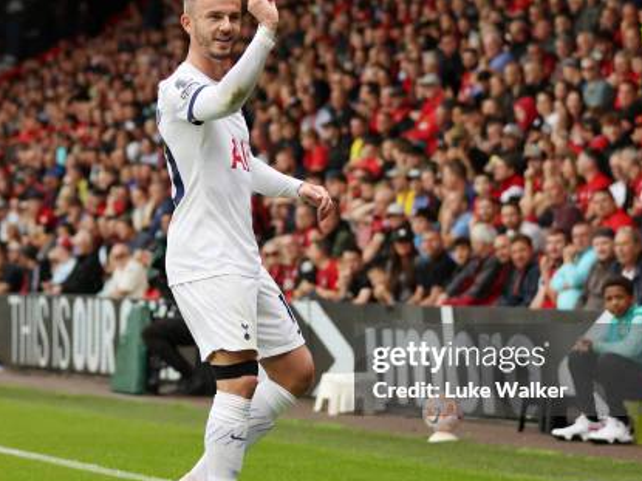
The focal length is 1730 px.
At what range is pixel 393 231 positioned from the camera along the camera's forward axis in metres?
18.5

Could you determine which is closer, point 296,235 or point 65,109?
point 296,235

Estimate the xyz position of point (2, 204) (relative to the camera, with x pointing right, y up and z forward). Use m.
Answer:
(-5.76, 0.64, 31.17)

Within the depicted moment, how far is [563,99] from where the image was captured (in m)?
19.1

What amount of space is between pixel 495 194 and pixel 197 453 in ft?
22.7

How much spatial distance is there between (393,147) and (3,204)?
1207 centimetres

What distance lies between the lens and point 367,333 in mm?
16901

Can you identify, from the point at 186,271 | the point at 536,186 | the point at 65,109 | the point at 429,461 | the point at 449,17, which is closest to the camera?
the point at 186,271

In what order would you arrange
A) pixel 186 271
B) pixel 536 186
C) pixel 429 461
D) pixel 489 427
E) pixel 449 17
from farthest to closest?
pixel 449 17, pixel 536 186, pixel 489 427, pixel 429 461, pixel 186 271

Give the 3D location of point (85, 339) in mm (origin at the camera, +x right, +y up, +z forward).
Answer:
(-3085, -1299, 22652)

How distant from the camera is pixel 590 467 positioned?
39.6ft

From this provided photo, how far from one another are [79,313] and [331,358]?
19.9 feet

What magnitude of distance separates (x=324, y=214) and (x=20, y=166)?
2603cm

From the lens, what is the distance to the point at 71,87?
36.4 m

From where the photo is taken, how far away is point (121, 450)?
12.7 m

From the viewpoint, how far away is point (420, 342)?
51.4 feet

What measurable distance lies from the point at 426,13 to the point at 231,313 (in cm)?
1783

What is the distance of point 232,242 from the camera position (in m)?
7.51

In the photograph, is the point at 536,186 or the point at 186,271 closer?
the point at 186,271

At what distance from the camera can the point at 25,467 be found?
11264mm

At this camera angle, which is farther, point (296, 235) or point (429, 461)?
point (296, 235)

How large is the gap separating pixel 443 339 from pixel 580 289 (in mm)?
1284

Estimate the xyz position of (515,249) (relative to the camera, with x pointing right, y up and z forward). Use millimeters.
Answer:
(1855, -89, 16563)
